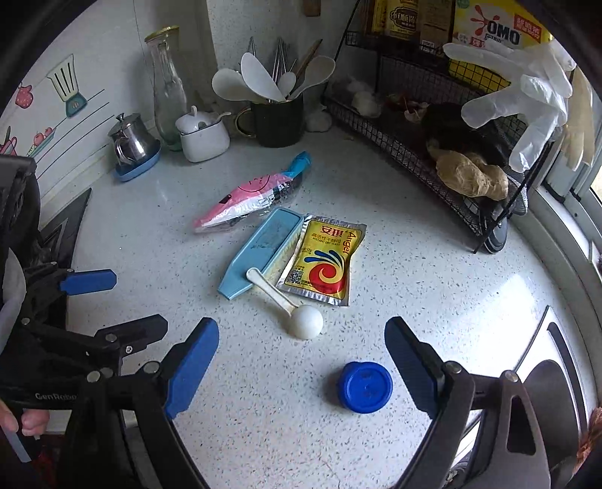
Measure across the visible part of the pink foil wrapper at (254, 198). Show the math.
Real size: about 3.6 cm
Endpoints: (246, 182), (261, 210)
Size in pixels = sqrt((261 - 246)^2 + (210 - 182)^2) = 32 px
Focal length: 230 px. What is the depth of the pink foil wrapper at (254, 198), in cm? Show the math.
Depth = focal length * real size / size in pixels = 230 * 3.6 / 32 = 25.9 cm
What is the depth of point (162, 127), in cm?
33.9
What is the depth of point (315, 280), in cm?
21.2
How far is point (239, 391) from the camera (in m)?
0.164
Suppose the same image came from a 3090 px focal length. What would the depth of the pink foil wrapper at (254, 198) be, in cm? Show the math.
Depth = focal length * real size / size in pixels = 3090 * 3.6 / 32 = 347.6 cm
